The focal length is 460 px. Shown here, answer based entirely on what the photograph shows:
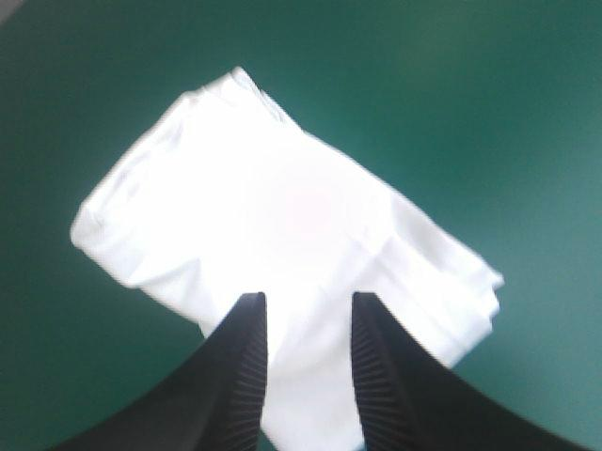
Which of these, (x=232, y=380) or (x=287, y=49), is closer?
(x=232, y=380)

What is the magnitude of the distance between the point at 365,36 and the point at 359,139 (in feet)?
0.29

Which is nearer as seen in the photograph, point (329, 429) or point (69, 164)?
point (329, 429)

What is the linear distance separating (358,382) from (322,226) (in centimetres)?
22.9

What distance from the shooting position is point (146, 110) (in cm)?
42.4

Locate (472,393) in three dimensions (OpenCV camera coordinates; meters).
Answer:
(0.027, 0.030, 0.075)

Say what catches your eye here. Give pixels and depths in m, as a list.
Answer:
- T-shirt (282, 206): 0.344 m

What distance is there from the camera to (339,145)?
350mm

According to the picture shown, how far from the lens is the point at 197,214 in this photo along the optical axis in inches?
14.43

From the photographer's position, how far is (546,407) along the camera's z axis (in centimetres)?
26.4

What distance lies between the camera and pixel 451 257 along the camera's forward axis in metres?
0.30

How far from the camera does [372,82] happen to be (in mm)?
356

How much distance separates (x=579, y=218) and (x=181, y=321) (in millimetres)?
279

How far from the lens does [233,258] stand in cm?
34.6

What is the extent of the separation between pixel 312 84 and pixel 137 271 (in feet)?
0.67

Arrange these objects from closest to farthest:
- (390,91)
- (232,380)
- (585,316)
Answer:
1. (232,380)
2. (585,316)
3. (390,91)

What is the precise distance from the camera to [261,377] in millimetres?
111

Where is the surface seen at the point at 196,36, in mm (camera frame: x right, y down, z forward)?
(-95, -154, 428)
